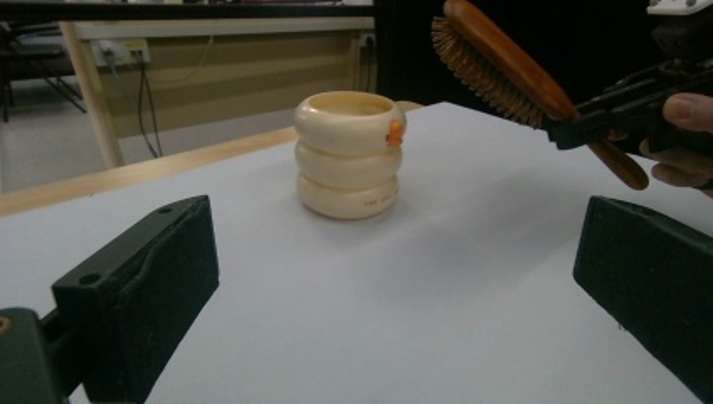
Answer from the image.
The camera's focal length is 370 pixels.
the cream cup at (350, 154) distance to camera	30.9cm
more remote of the spot at pixel (39, 287) and the spot at pixel (481, 123)	The spot at pixel (481, 123)
the spot at pixel (19, 290) camera range	25.5cm
sensor-to-spot at pixel (7, 179) distance	179.8cm
